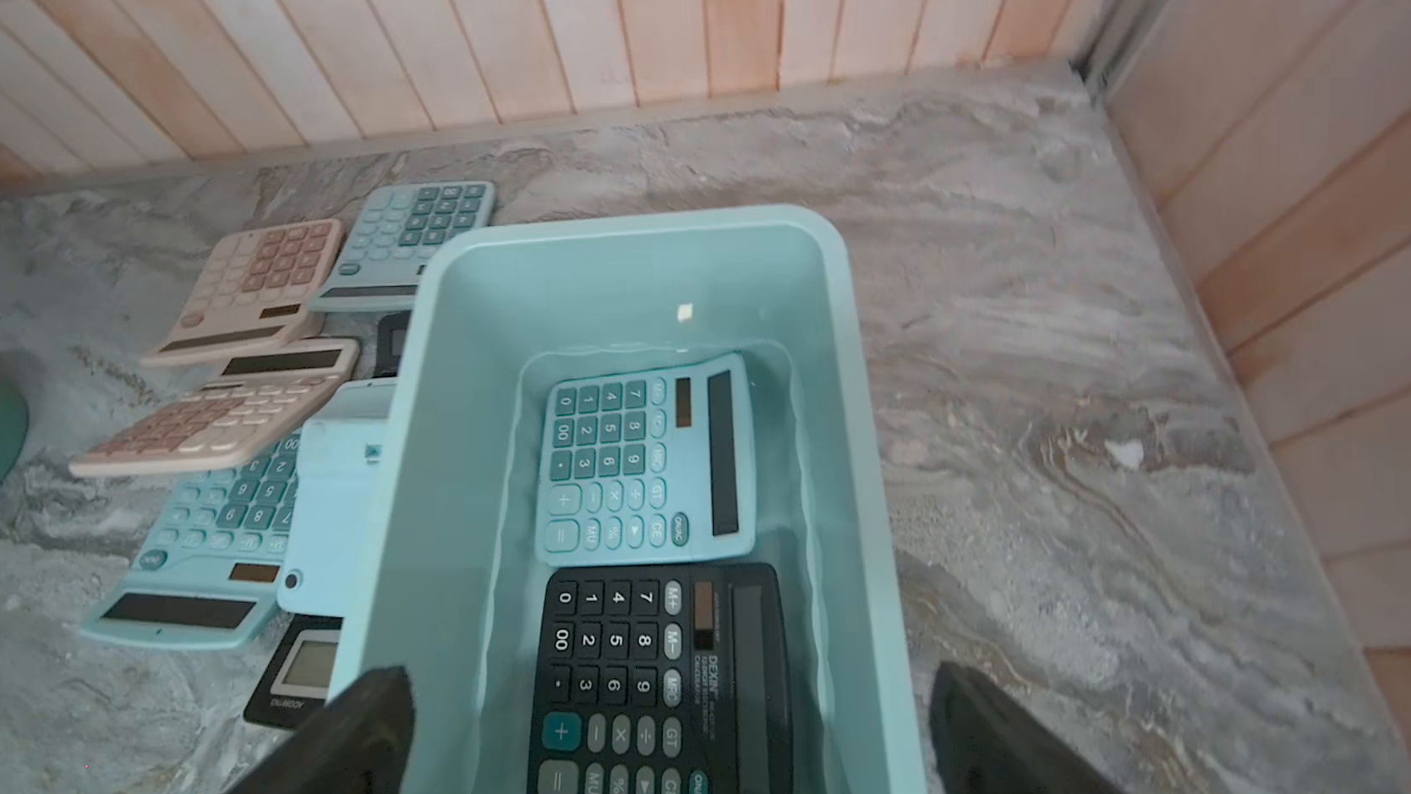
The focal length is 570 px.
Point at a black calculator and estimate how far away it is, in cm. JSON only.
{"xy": [659, 745], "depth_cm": 29.9}
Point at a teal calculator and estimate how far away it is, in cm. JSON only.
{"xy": [192, 597], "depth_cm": 36.3}
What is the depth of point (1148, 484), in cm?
34.8
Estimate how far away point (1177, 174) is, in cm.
44.7
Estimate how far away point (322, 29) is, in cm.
49.6
